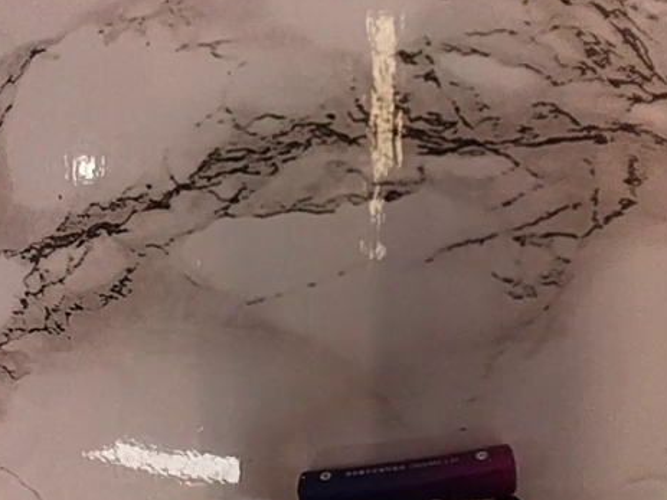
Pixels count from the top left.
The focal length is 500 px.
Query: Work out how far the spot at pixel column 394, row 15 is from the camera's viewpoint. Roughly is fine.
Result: 9cm
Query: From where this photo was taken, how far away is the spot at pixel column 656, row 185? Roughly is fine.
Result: 8cm
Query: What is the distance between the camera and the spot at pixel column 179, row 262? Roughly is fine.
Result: 10cm
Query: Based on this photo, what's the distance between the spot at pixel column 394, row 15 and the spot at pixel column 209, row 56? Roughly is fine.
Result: 4cm
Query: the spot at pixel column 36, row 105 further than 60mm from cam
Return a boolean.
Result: true
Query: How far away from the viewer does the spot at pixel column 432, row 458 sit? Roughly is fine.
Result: 9cm
